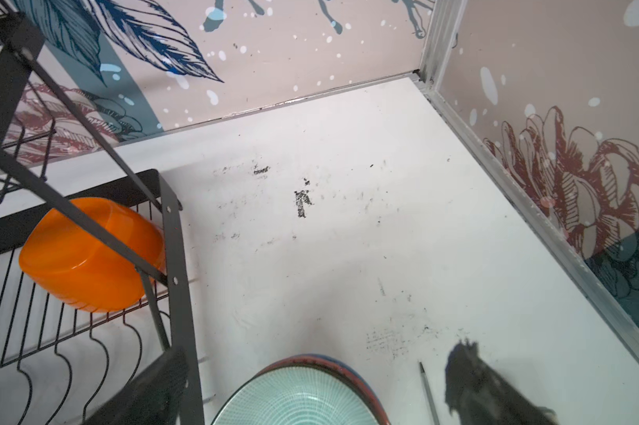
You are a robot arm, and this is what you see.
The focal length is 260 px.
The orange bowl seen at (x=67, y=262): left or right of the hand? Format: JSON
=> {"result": "left"}
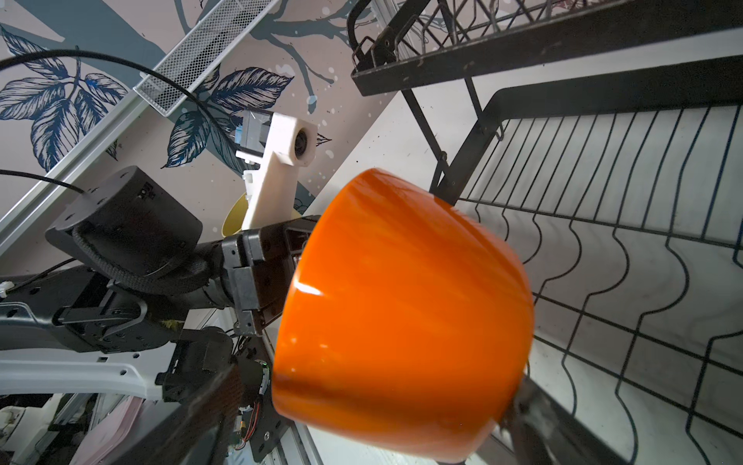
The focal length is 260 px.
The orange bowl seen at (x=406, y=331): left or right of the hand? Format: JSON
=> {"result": "right"}
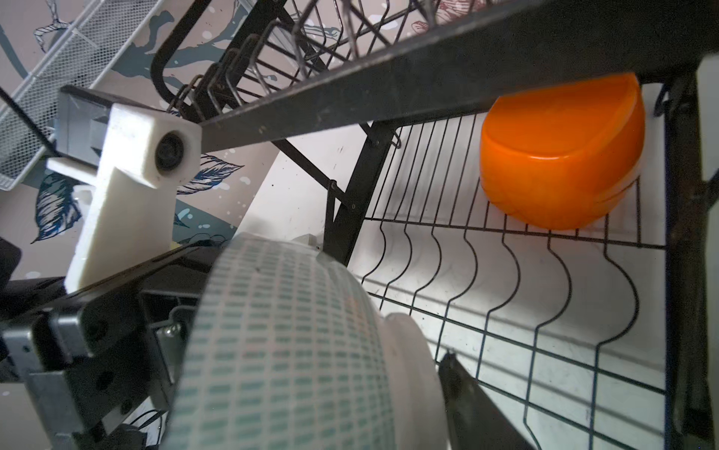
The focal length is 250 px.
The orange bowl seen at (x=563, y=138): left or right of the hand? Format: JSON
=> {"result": "right"}
